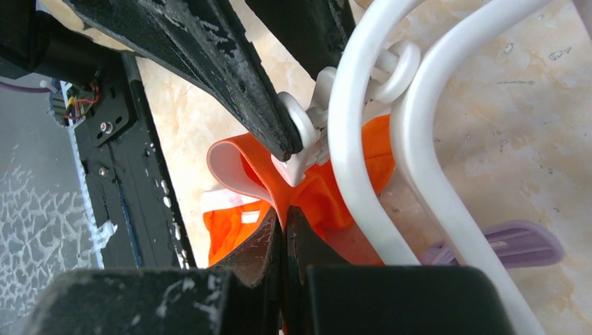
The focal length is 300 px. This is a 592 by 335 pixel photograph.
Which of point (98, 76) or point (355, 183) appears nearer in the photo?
point (355, 183)

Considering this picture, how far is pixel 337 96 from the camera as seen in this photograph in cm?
6.0

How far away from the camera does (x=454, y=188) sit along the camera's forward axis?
19.2cm

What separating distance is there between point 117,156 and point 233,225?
0.181 metres

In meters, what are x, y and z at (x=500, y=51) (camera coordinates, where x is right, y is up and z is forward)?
(0.127, 0.074, 0.186)

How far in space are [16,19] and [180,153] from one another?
18.0 centimetres

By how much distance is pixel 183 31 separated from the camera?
0.208 feet

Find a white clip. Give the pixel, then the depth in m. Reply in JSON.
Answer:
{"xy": [308, 143], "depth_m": 0.069}

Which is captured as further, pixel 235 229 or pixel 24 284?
pixel 24 284

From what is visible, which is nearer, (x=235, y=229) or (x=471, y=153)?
(x=471, y=153)

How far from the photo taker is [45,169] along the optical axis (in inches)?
15.56

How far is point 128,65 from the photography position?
34.2 centimetres

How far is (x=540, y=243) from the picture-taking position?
168mm

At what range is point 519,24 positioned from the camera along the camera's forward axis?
18.2 cm

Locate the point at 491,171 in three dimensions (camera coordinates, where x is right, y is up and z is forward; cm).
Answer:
(12.0, -0.1, 18.5)

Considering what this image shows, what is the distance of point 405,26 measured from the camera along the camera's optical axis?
211 mm

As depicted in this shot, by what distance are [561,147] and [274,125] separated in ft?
0.616

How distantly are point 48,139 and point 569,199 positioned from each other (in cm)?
53.8
